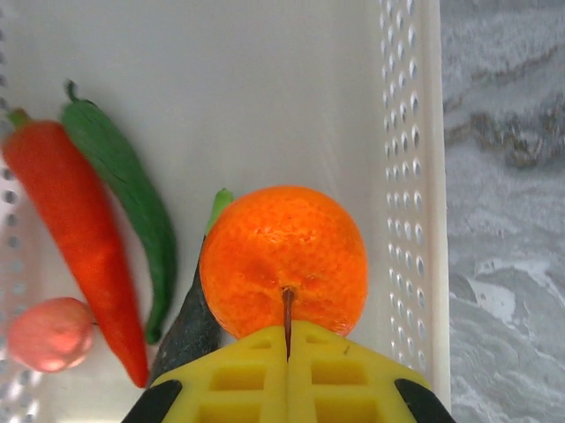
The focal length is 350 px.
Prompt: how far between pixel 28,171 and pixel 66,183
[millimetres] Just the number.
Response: 22

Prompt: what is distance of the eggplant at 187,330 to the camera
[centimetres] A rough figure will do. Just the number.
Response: 21

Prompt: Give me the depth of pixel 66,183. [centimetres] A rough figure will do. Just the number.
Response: 21

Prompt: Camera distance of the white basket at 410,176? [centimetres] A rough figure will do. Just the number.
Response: 17

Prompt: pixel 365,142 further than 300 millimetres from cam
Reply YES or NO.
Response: NO

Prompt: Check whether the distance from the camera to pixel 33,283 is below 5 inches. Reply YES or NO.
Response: NO

